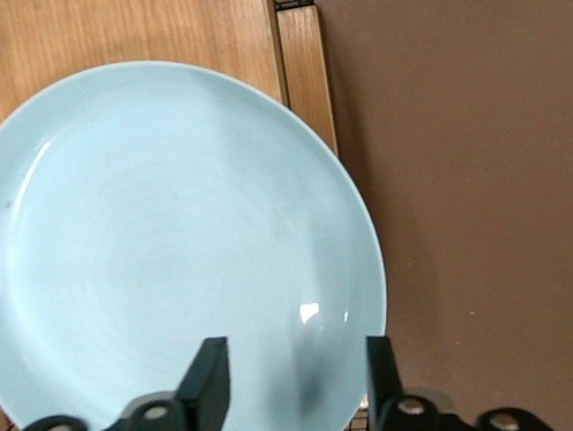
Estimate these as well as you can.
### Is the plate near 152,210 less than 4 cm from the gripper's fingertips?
nope

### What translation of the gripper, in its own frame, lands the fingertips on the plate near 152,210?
6.2 cm left, 3.8 cm up, 5.5 cm forward

